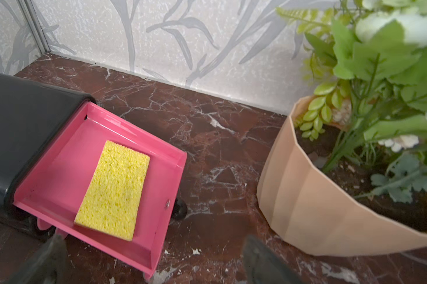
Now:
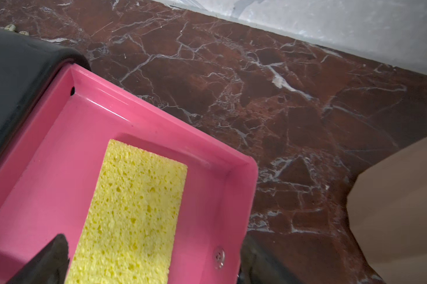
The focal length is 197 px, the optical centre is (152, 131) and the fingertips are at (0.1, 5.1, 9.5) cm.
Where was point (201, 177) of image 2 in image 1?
[158, 164]
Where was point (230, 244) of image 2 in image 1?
[172, 194]
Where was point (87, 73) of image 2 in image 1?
[97, 106]
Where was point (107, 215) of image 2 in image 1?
[104, 177]
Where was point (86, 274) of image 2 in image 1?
[91, 205]
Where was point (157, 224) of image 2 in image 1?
[131, 184]
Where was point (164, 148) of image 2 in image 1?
[137, 149]
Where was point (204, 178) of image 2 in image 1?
[159, 165]
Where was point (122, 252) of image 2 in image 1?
[111, 196]
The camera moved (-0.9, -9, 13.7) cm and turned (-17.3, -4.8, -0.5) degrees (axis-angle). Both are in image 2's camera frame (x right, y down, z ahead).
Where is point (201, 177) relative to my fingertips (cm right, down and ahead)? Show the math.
In image 1: (158, 164)
Lens distortion: small
Without the rotation = (158, 164) rotated by (17.3, 4.8, 0.5) degrees = (175, 104)
Parallax in y = 104 - 177 = -73 px
Pixels from centre = 104 - 131 = -27 px
Depth = (focal length * move down - pixels from centre * move ahead) / parallax = (197 * (-9) - (-27) * 13.7) / (-73) = (-1773 - (-369.9)) / (-73) = -1403.1 / (-73) = 19.2 cm
Right of the camera ≈ 4.8 cm
Down from the camera ≈ 4.2 cm
Offset = (right, down, depth) - fingertips = (4.8, 4.2, 19.2) - (0.1, 5.1, 9.5) = (4.7, -0.9, 9.7) cm
Is that point where the fingertips would close? no
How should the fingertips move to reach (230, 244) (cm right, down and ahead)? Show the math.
In image 1: (172, 194)
Lens distortion: small
Without the rotation = (172, 194) rotated by (17.3, 4.8, 0.5) degrees = (187, 133)
Parallax in y = 133 - 244 = -111 px
Pixels from centre = 133 - 131 = 2 px
Depth = (focal length * move down - pixels from centre * move ahead) / parallax = (197 * (-9) - 2 * 13.7) / (-111) = (-1773 - 27.4) / (-111) = -1800.4 / (-111) = 16.2 cm
Right of the camera ≈ 6.5 cm
Down from the camera ≈ 8.7 cm
Offset = (right, down, depth) - fingertips = (6.5, 8.7, 16.2) - (0.1, 5.1, 9.5) = (6.4, 3.6, 6.7) cm
Is that point where the fingertips would close? no
